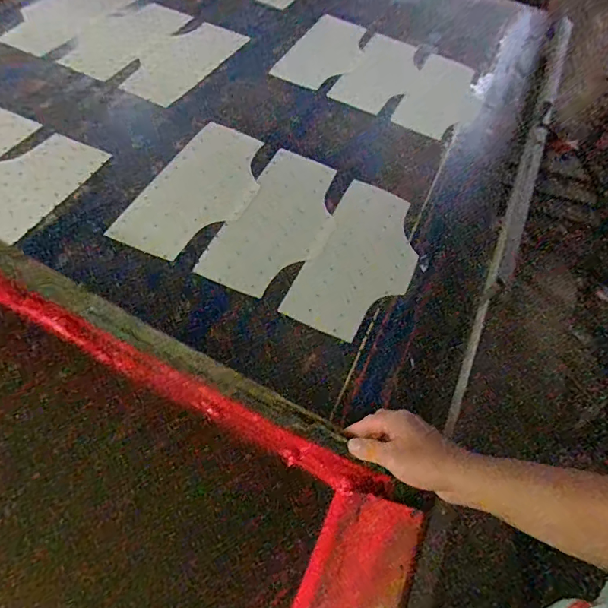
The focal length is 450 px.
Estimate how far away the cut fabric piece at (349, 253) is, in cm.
74.1
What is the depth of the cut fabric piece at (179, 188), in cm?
77.0
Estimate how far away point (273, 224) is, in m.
0.754
